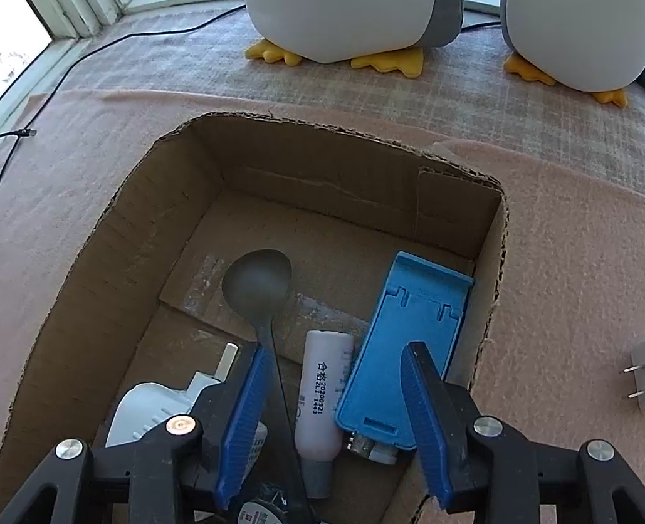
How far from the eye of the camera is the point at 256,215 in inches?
8.55

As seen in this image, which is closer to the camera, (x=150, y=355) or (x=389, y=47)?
(x=150, y=355)

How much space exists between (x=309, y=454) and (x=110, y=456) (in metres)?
0.093

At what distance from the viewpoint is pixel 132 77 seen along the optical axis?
337 millimetres

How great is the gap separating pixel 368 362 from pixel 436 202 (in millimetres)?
72

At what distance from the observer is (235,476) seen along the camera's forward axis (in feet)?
0.239

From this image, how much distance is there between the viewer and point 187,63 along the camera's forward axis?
325 millimetres

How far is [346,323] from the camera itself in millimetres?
182

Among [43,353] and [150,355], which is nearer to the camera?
[43,353]

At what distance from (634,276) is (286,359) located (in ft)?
0.637

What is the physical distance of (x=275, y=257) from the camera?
0.631 ft

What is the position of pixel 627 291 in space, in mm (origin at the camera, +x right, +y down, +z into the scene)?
(164, 17, 162)

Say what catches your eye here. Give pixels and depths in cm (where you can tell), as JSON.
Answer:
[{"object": "pink tube", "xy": [323, 393], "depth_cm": 14.9}, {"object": "grey spoon", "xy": [262, 293], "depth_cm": 18.3}, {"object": "cardboard box", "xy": [105, 243], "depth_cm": 16.8}, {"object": "blue phone stand", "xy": [404, 350]}]

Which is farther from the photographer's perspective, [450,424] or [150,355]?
[150,355]

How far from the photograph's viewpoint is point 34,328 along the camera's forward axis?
224 mm

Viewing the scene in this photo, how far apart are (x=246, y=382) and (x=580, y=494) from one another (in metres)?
0.082

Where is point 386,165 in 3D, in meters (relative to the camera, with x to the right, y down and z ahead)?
(0.027, -0.040, 0.157)

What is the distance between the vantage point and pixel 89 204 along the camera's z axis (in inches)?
10.30
